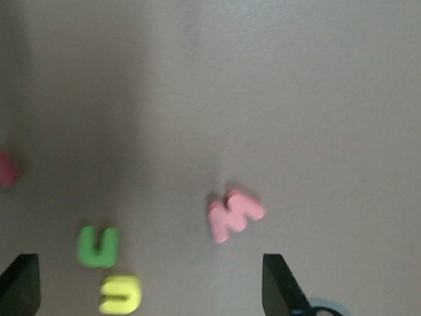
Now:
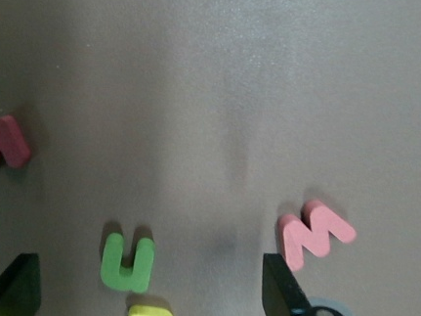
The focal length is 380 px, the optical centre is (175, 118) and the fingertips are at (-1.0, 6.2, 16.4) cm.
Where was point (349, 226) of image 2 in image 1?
[260, 208]
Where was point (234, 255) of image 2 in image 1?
[178, 234]
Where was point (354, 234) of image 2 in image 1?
[262, 213]
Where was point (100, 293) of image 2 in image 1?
[78, 271]
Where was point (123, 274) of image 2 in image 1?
[95, 255]
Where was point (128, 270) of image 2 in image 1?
[99, 252]
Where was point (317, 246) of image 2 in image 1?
[236, 224]
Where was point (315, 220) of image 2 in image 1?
[234, 205]
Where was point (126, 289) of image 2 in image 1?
[98, 265]
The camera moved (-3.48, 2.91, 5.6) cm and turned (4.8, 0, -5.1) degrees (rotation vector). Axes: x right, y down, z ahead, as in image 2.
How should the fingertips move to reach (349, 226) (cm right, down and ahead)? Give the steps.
In image 1: (260, 208)
Lens distortion: small
Without the rotation = (260, 208) rotated by (-4.8, 0, 5.1) degrees = (252, 250)
Shift in x = 252 - 349 = -97 px
Pixels from centre = 252 - 175 = 77 px
Depth = (focal length × move right - pixels from centre × move ahead) / shift = (380 × (-3.48) - 77 × 5.6) / (-97) = (-1322.4 - 431.2) / (-97) = -1753.6 / (-97) = 18.1 cm
Right of the camera = (x - centre x) × depth / focal length = (349 - 175) × 18.1 / 380 = 8.3 cm
Down from the camera = (y - centre y) × depth / focal length = (226 - 118) × 18.1 / 380 = 5.1 cm
From the fingertips = (right, down, depth) - fingertips = (8.3, 5.1, 18.1) - (-1.0, 6.2, 16.4) = (9.3, -1.1, 1.7) cm
Between the fingers? no
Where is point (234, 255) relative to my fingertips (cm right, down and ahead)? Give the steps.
In image 1: (178, 234)
Lens distortion: small
Without the rotation = (178, 234) rotated by (-4.8, 0, 5.1) degrees = (166, 270)
Shift in x = 166 - 234 = -68 px
Pixels from centre = 166 - 175 = -9 px
Depth = (focal length × move right - pixels from centre × move ahead) / shift = (380 × (-3.48) - (-9) × 5.6) / (-68) = (-1322.4 - (-50.4)) / (-68) = -1272 / (-68) = 18.7 cm
Right of the camera = (x - centre x) × depth / focal length = (234 - 175) × 18.7 / 380 = 2.9 cm
Down from the camera = (y - centre y) × depth / focal length = (255 - 118) × 18.7 / 380 = 6.7 cm
From the fingertips = (right, down, depth) - fingertips = (2.9, 6.7, 18.7) - (-1.0, 6.2, 16.4) = (3.9, 0.5, 2.3) cm
Between the fingers? no
